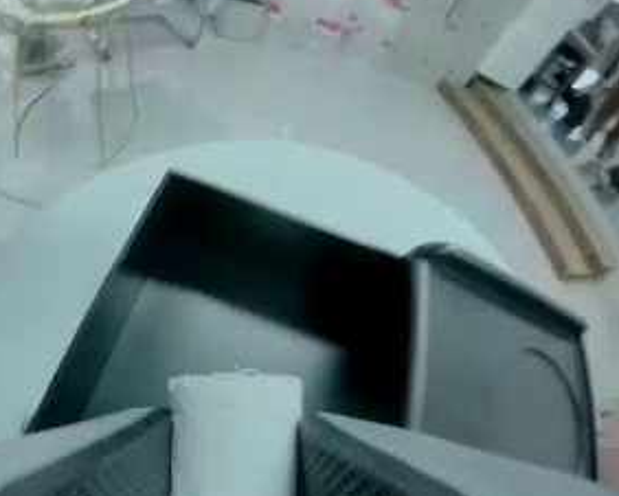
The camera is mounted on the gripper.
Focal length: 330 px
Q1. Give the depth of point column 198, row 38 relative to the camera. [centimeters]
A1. 155.7 centimeters

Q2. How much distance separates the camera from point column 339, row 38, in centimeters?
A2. 198.6 centimeters

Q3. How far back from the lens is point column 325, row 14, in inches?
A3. 72.1 inches

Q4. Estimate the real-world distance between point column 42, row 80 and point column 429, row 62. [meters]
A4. 2.597 meters

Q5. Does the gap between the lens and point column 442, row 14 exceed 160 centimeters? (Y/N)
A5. Y

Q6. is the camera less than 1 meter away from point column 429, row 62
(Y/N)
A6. N

